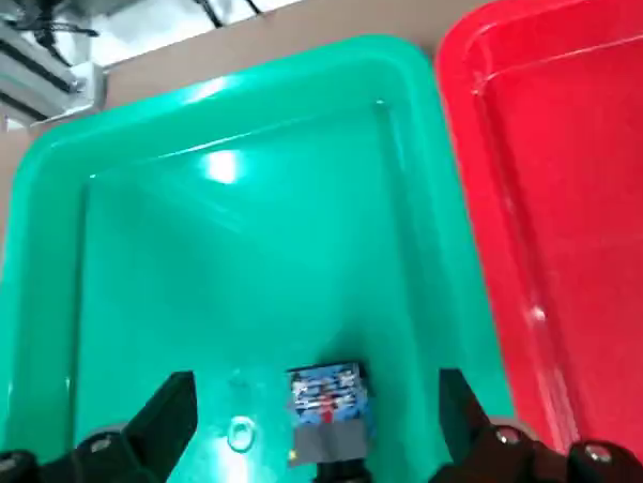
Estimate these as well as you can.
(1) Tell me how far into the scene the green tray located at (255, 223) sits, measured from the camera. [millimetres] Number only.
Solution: 241
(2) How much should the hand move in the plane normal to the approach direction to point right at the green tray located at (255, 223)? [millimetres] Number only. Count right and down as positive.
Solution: -43, -47
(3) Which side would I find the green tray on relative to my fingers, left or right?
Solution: left
